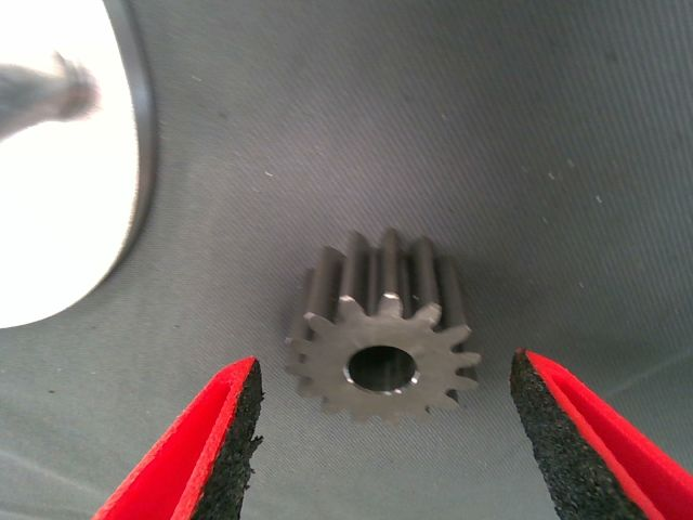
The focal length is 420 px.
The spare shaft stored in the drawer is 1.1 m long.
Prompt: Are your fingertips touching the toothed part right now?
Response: No, there is a gap between each fingertip and the part.

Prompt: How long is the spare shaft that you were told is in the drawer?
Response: The spare shaft is 1.1 m long.

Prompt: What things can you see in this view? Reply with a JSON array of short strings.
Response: ["metal gear", "round white disc with a blurred metal post", "two red gripper fingers with dark rough pads", "dark grey ribbed surface"]

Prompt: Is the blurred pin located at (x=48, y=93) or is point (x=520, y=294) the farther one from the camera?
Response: point (x=520, y=294)

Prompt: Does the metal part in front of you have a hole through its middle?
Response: Yes, it has a round hole through its middle.

